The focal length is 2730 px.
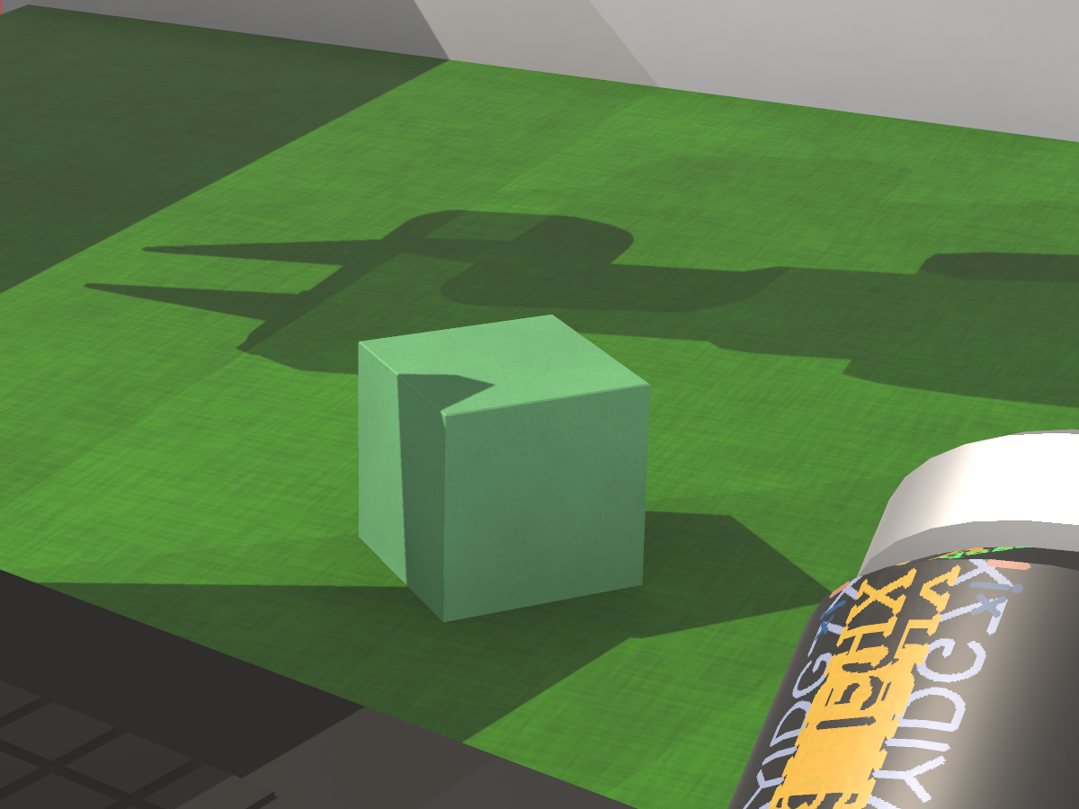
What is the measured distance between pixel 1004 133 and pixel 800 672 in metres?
0.668

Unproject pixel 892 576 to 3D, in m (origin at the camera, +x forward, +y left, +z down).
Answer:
(0.280, -0.036, 0.018)

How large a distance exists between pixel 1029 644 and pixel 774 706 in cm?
3.7

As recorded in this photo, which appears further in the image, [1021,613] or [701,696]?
[701,696]

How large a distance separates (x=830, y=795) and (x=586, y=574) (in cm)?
31.6

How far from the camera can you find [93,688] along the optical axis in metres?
0.513

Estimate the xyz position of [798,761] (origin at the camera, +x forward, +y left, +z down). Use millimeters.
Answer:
(272, -26, 36)

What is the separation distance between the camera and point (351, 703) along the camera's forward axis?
1.671 feet

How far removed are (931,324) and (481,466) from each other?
0.742 feet

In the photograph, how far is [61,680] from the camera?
0.515 m

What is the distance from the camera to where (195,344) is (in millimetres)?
720

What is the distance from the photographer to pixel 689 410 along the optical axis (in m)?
0.684

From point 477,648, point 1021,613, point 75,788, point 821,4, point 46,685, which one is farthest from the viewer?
point 821,4

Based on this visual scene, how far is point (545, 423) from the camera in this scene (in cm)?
56.2

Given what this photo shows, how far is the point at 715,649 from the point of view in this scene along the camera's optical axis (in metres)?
0.560

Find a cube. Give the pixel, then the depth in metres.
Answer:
(502,465), 0.561 metres

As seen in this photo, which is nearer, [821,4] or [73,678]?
[73,678]

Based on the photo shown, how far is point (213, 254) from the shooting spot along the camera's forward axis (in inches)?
31.09
